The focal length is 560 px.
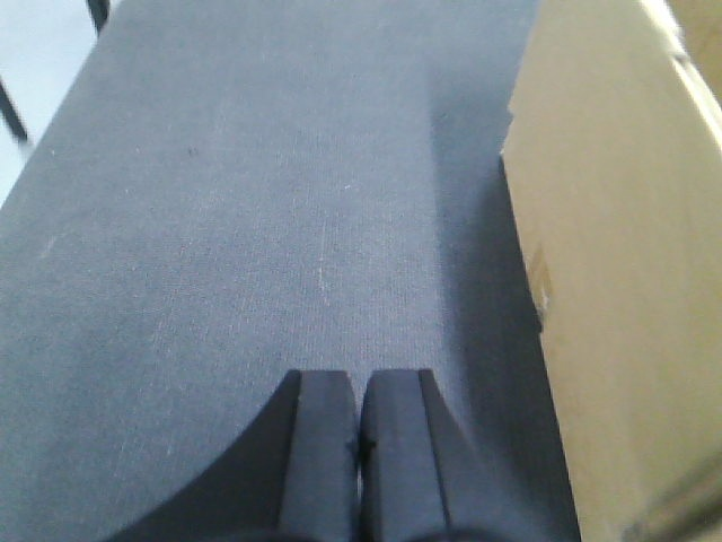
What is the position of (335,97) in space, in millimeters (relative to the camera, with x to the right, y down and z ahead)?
(-11, -138, 510)

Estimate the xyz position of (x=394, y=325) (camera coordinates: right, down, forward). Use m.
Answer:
(0.030, 0.050, 0.355)

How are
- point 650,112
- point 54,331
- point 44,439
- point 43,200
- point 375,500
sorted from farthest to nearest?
1. point 43,200
2. point 54,331
3. point 44,439
4. point 650,112
5. point 375,500

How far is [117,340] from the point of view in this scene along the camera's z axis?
34.5 cm

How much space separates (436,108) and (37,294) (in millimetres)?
350

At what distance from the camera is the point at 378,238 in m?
0.401

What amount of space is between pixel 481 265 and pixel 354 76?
0.245 m

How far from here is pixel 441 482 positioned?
7.2cm

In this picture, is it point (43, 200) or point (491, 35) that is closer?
point (43, 200)

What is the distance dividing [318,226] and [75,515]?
0.228m

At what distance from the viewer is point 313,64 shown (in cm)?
54.5

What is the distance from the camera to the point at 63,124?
485 mm

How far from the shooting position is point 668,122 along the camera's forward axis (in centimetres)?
20.1

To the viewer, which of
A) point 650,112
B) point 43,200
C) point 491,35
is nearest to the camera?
point 650,112

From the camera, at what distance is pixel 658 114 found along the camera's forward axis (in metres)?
0.208

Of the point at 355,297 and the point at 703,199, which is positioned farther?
the point at 355,297

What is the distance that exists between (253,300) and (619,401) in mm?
221

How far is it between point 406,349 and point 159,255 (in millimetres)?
183

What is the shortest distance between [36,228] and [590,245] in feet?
1.216

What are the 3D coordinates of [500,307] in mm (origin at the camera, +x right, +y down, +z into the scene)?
(101, 40, 365)

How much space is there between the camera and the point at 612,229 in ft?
0.806

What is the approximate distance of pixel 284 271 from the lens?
1.248 feet

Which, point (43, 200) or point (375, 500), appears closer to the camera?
point (375, 500)
